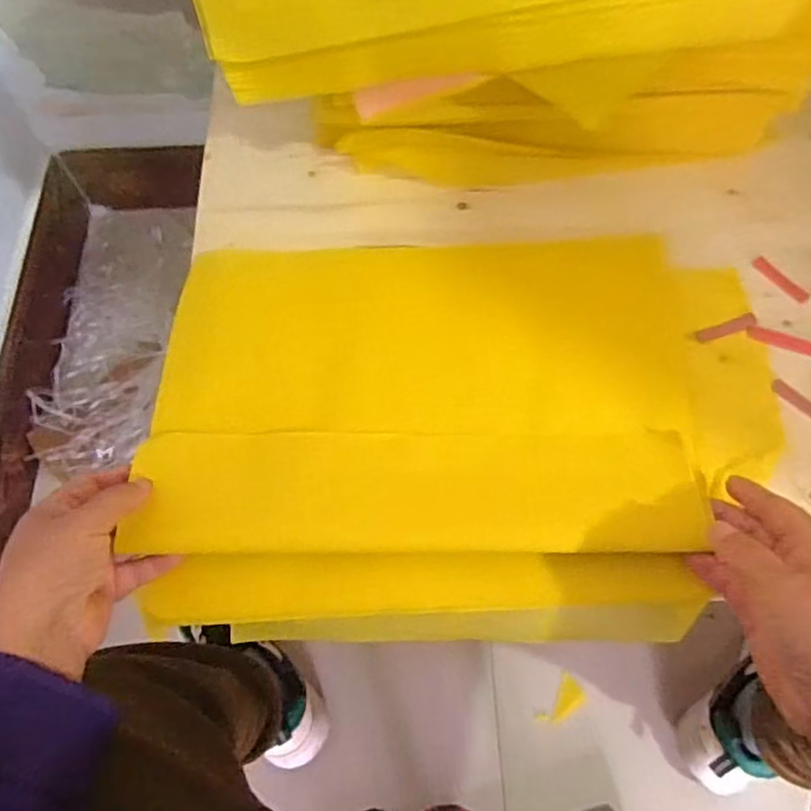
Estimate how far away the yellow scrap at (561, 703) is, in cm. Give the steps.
Endpoints: (577, 680), (550, 723)
Actual span ≈ 6.0 cm
Span in the image = √((577 − 550)² + (723 − 680)²) = 51 px
Focal length ≈ 640 px
Distance = focal length × actual span ÷ span in the image = 640 × 6.0 ÷ 51 = 75.3 cm
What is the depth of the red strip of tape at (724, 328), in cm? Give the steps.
Endpoints: (695, 340), (756, 320)
Actual span ≈ 4.7 cm
Span in the image = √((756 − 695)² + (340 − 320)²) = 64 px
Distance = focal length × actual span ÷ span in the image = 640 × 4.7 ÷ 64 = 47.0 cm
